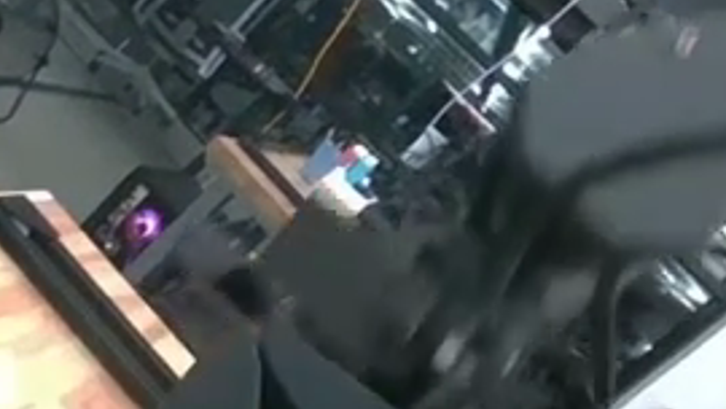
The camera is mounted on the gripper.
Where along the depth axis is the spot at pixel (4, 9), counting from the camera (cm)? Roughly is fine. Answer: 318 centimetres
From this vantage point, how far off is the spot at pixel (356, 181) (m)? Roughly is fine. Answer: 2.73 metres
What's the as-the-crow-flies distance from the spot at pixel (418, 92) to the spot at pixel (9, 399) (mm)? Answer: 4194 millimetres
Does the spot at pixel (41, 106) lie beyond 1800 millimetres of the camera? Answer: yes
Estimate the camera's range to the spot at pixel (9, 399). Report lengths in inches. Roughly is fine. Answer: 25 inches
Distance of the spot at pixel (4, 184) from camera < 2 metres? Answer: no
